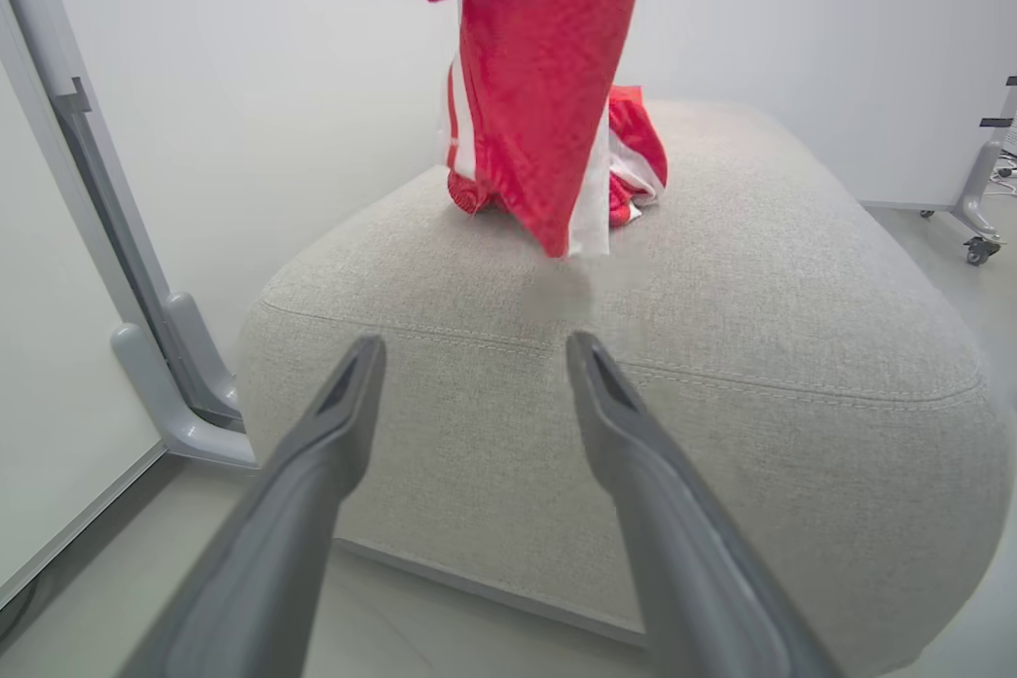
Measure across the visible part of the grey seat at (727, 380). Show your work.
Actual span ≈ 49.8 cm
Endpoints: (258, 297), (1008, 430)
Span in the image = √((1008 - 258)² + (430 - 297)²) = 762 px
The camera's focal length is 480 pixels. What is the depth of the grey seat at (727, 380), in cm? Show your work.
Distance = focal length × actual span / span in the image = 480 × 49.8 / 762 = 31.4 cm
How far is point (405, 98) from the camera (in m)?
1.103
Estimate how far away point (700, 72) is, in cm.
106.9
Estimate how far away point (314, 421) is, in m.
0.082
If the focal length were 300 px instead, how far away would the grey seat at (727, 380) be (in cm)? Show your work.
Distance = focal length × actual span / span in the image = 300 × 49.8 / 762 = 19.6 cm
